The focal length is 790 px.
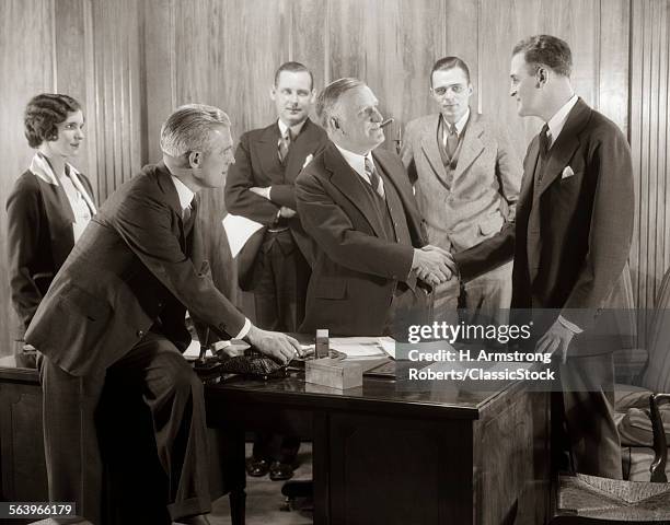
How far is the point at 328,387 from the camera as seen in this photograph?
2.75 metres

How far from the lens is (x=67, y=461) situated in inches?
115

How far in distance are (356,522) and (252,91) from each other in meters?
2.65

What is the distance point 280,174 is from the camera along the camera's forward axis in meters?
4.33

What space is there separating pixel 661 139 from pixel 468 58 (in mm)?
1010

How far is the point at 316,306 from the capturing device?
429 centimetres

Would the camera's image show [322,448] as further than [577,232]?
No

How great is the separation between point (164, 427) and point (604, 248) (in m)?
2.15

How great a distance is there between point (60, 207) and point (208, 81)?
3.58 ft

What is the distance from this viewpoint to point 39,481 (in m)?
3.18

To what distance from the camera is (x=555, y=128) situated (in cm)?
377

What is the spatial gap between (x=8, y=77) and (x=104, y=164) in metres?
0.89

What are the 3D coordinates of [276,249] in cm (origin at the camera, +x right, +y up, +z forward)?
(-32, 7, 439)

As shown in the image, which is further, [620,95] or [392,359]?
[620,95]

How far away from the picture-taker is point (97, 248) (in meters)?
2.96

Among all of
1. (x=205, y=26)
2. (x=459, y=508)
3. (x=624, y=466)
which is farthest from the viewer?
(x=205, y=26)

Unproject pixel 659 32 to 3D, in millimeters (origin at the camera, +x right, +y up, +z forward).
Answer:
(1523, 1081, 3729)

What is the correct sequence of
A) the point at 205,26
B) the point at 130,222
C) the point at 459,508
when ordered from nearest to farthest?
1. the point at 459,508
2. the point at 130,222
3. the point at 205,26

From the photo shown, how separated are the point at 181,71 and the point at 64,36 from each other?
838mm

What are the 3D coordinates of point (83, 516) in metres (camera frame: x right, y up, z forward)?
(-0.91, -0.92, 2.88)

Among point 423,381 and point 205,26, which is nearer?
point 423,381

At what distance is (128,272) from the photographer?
2.96m

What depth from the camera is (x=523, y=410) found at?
9.55 ft
